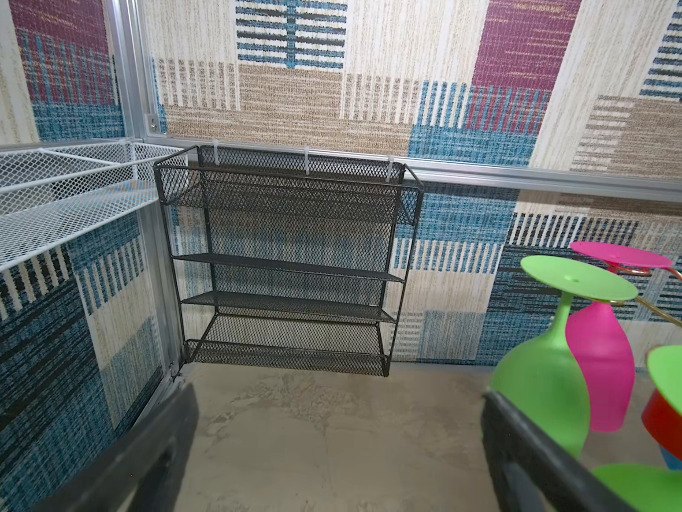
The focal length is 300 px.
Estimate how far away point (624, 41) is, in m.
0.443
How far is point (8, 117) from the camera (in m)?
0.287
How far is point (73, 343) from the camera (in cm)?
37.7
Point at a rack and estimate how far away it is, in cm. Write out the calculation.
Pixel: (282, 288)
Edges: (171, 249), (408, 268)
Span in pixels = √((408 - 171)² + (268 - 249)²) = 238 px
Actual span ≈ 44.8 cm
Distance from the camera = focal length × actual span / span in pixels = 300 × 44.8 / 238 = 56.5 cm
